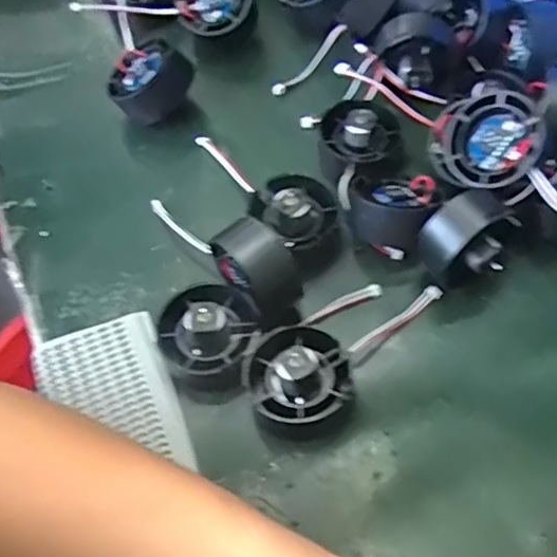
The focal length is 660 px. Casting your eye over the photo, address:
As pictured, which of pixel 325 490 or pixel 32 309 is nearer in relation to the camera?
pixel 325 490

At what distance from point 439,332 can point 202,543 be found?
17.6 cm

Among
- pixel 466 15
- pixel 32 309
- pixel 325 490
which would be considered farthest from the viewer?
pixel 466 15

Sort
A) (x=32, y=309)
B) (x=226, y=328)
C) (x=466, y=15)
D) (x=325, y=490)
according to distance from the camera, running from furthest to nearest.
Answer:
(x=466, y=15)
(x=32, y=309)
(x=226, y=328)
(x=325, y=490)

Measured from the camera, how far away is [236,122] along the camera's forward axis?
450mm

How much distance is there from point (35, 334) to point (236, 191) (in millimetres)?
163

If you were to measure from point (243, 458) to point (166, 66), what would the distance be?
9.79 inches

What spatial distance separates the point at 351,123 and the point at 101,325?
18.6cm

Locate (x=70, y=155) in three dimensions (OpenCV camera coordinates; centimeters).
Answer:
(-13.1, -7.7, 43.9)

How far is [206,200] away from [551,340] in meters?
0.24

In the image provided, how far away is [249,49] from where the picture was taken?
49.2 centimetres

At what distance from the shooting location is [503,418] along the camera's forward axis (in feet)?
1.06

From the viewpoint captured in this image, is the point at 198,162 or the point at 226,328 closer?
the point at 226,328

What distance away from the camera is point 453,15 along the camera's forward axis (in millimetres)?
435

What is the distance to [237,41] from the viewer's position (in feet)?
1.56

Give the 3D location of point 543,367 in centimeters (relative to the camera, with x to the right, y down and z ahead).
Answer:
(14.2, 4.7, 33.9)

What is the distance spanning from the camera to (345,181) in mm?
404

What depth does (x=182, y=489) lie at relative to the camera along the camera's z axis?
0.26 m

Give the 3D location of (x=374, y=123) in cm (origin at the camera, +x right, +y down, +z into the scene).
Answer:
(6.0, -9.6, 40.6)

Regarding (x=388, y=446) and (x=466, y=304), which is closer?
(x=388, y=446)

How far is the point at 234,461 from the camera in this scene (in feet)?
1.06

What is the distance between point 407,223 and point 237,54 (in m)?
0.21

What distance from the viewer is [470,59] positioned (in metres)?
0.43
